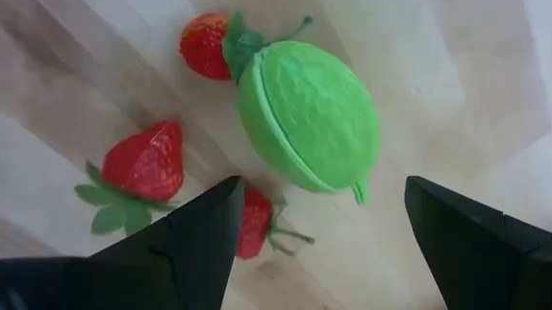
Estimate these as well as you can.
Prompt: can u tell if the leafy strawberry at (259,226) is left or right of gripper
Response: Left

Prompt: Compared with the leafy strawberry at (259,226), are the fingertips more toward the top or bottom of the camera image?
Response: Top

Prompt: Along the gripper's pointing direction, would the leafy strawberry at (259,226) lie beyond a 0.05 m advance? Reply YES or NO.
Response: NO

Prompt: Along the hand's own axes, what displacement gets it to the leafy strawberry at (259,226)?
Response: Left 31 mm, down 35 mm, forward 26 mm

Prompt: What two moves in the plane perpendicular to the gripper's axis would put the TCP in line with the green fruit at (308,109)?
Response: Left 9 mm, up 26 mm

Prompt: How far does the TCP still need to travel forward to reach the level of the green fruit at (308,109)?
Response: 11 mm

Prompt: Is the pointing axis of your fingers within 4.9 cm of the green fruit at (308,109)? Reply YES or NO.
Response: YES

